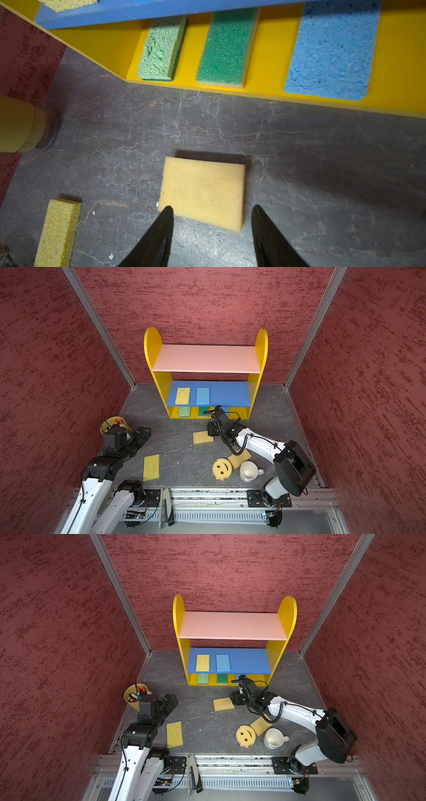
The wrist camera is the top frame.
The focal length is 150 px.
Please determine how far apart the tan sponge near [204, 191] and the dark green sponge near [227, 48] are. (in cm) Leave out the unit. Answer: 18.2
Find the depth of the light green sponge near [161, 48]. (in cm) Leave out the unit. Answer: 25.9
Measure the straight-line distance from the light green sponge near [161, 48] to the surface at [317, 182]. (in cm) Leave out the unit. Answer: 29.2
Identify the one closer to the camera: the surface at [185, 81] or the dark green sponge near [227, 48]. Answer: dark green sponge near [227, 48]
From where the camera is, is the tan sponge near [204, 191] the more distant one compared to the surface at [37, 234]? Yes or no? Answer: No
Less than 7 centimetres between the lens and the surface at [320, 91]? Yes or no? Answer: No
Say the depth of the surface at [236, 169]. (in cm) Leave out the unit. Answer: 18.2
